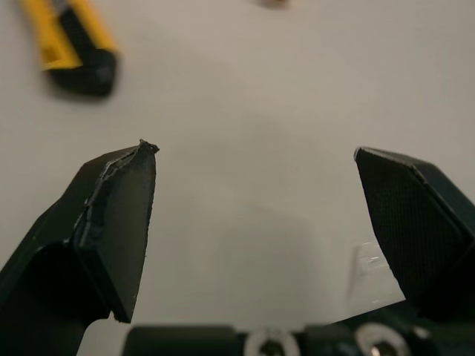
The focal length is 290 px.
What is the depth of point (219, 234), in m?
0.11
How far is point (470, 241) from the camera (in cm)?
5.3
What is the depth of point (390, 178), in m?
0.08
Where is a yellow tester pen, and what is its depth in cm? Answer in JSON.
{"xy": [78, 51], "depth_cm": 14.7}
